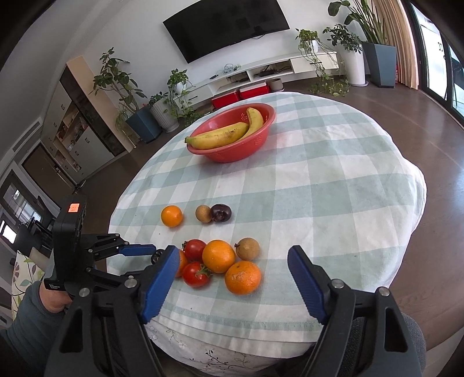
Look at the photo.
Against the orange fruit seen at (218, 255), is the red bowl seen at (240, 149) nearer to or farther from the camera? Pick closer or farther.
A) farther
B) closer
A)
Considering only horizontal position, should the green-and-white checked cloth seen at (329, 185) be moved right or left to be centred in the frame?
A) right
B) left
B)
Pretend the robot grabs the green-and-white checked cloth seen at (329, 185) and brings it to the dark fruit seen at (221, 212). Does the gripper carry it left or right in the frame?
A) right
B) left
B)
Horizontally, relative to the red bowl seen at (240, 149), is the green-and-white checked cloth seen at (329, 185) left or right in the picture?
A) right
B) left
A)
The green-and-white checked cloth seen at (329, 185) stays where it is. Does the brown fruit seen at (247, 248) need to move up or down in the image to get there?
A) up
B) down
A)
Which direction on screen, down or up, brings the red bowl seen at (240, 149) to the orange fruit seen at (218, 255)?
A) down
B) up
A)
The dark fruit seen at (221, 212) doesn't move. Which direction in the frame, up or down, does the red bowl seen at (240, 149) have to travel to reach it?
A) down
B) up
A)
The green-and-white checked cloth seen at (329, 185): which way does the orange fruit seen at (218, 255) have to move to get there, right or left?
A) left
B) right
B)
